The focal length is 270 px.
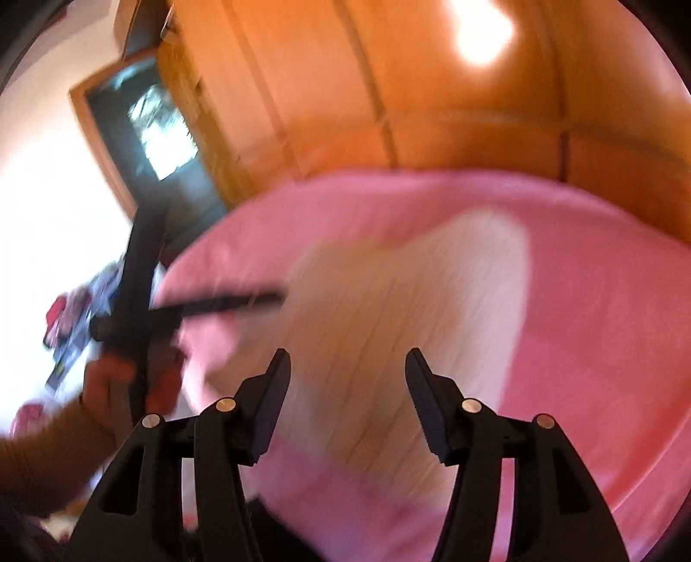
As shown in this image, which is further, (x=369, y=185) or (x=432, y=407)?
(x=369, y=185)

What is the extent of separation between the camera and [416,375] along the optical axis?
0.350 ft

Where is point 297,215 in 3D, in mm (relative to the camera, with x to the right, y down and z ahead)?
(-95, -144, 495)

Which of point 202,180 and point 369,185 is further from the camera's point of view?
point 202,180

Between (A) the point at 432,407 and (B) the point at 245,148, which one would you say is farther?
(B) the point at 245,148

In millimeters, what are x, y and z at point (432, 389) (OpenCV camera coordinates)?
(31, 37, 91)

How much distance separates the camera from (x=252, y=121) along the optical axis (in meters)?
0.752

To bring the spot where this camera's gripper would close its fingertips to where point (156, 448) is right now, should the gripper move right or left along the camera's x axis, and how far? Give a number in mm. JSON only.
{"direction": "left", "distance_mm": 58}

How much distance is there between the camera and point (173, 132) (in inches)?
85.20

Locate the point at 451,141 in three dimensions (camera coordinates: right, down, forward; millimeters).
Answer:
(212, -302, 455)

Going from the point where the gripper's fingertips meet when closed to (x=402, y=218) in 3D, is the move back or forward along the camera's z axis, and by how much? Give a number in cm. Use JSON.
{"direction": "forward", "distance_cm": 25.1}

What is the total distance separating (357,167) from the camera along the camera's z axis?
65.8cm

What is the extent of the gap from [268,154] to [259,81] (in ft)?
0.911

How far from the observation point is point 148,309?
0.455ft

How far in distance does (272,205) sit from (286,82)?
14.86 inches

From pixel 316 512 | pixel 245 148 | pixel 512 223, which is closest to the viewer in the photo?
pixel 316 512

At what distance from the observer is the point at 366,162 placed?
2.070 ft

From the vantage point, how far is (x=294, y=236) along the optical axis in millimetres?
439

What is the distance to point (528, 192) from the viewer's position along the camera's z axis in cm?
34.1

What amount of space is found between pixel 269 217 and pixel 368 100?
34.8cm

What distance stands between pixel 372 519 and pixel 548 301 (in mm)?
243

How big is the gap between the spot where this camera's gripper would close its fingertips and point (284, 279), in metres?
0.250

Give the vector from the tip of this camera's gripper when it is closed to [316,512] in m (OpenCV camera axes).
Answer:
(-0.024, 0.126, 0.018)

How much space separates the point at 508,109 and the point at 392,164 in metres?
0.312

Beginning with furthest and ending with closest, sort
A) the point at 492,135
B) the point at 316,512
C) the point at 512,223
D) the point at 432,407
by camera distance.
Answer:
the point at 492,135 → the point at 512,223 → the point at 316,512 → the point at 432,407

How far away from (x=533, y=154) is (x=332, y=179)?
0.436 meters

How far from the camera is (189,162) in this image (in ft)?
7.881
